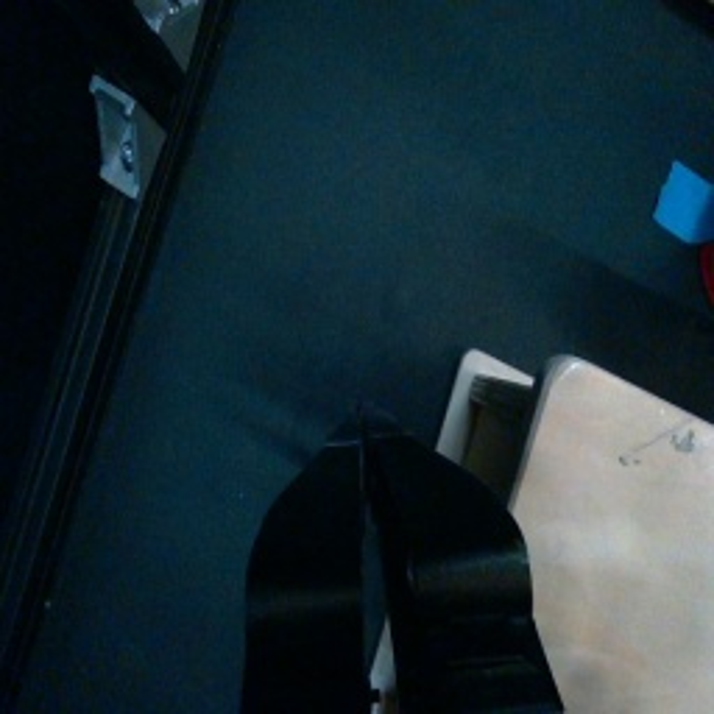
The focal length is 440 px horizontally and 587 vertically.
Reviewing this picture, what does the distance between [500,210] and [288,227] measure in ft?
0.36

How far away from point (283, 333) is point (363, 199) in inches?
2.64

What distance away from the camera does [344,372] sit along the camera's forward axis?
0.23 meters

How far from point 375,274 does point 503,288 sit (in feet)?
0.22

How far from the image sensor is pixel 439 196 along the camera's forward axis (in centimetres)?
22.7

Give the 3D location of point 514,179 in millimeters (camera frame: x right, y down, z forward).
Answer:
(81, -70, 227)

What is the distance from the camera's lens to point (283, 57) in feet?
0.73

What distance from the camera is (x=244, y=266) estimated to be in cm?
22.8

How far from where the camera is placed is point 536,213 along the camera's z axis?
0.23 m

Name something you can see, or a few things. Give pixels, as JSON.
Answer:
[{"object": "pale drawer", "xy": [489, 425]}]

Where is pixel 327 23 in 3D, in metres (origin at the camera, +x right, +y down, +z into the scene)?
(-0.016, -0.128, 0.221)

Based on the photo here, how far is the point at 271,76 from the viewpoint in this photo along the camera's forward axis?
0.727 feet

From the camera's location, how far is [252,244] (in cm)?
22.7

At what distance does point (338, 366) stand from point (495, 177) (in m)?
0.11

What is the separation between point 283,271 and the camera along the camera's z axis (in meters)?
0.23
